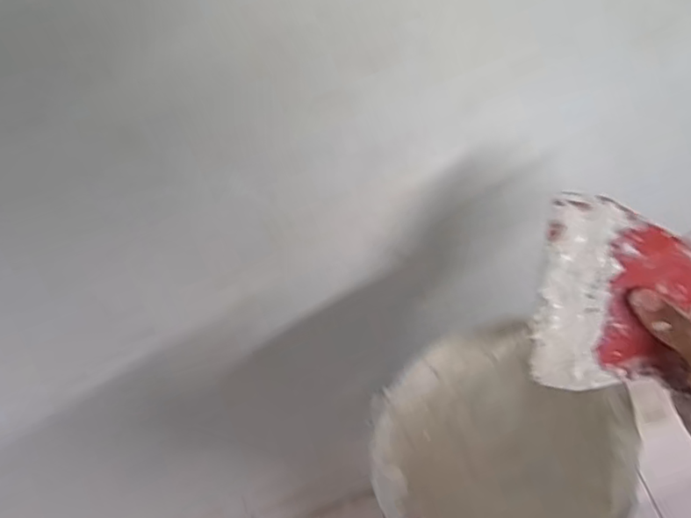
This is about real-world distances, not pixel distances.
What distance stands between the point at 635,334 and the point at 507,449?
0.566ft

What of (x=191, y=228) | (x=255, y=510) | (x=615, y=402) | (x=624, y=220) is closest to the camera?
(x=624, y=220)

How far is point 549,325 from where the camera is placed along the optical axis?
0.367 meters

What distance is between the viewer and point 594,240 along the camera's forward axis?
35.0 cm

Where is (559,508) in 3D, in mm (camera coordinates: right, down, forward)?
(171, 197, 446)

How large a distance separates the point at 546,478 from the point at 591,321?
17.0 centimetres

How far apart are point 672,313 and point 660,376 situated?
45 mm

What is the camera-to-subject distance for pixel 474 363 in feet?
1.608

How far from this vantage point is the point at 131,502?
1442 millimetres

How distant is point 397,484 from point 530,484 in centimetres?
12.2

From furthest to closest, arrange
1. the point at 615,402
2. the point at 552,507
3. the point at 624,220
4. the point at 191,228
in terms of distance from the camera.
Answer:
1. the point at 191,228
2. the point at 552,507
3. the point at 615,402
4. the point at 624,220

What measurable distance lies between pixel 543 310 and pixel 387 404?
0.150 meters

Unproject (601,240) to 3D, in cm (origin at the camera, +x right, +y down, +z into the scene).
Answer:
(16.0, -1.2, 34.8)

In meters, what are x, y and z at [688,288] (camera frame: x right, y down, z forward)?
(0.209, 0.018, 0.334)

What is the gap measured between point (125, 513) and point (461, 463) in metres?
1.205

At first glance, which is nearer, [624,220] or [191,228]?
[624,220]

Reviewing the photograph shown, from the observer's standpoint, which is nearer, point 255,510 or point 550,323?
point 550,323

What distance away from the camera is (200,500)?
141.6 centimetres

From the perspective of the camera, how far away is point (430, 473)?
1.574 ft

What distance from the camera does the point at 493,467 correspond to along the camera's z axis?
1.551 ft

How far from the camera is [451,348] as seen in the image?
1.508 feet

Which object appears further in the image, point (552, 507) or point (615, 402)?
point (552, 507)

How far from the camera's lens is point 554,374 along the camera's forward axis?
0.373 meters
